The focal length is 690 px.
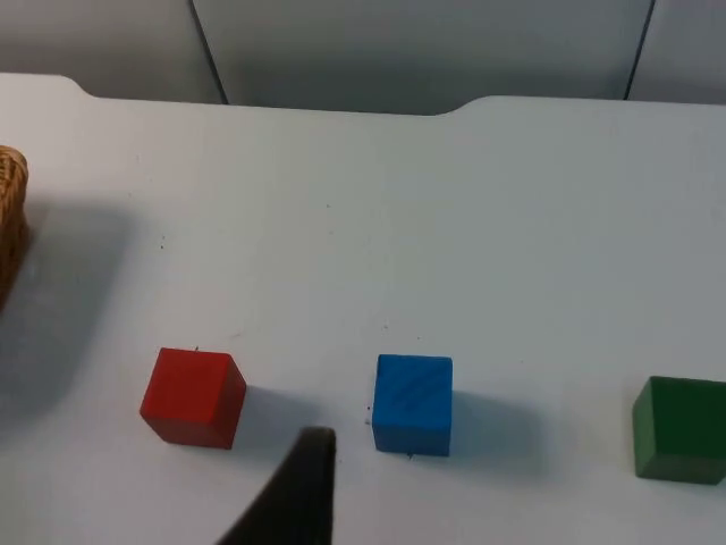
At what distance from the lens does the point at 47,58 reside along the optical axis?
0.75 m

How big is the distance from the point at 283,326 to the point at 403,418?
0.474 feet

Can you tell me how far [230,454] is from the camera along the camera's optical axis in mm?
479

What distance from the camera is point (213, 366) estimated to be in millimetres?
460

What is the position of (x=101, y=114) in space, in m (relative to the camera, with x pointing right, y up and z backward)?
(-0.254, 0.174, -0.681)

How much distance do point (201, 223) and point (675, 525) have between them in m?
0.42

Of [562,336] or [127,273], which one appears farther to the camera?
[127,273]

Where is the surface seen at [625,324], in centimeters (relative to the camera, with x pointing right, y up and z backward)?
(19.2, -2.3, -50.6)

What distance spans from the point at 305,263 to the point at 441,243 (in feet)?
0.37

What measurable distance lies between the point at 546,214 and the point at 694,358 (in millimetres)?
158

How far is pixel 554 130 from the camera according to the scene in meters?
0.61

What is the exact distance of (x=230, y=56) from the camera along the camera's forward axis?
687 millimetres

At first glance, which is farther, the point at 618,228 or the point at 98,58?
the point at 98,58

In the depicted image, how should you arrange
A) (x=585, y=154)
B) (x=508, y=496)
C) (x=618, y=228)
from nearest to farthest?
(x=508, y=496) < (x=618, y=228) < (x=585, y=154)

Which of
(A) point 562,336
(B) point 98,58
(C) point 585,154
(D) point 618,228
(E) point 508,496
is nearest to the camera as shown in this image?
(E) point 508,496

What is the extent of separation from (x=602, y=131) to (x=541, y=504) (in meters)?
0.34

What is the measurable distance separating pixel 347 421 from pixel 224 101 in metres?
0.42

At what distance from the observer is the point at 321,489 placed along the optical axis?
93mm

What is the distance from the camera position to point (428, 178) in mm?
598

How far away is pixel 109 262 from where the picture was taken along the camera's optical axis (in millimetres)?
580

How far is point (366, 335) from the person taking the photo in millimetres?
520

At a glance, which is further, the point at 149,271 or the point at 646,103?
the point at 646,103

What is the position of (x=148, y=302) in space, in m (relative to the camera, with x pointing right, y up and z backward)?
(-0.171, -0.008, -0.554)
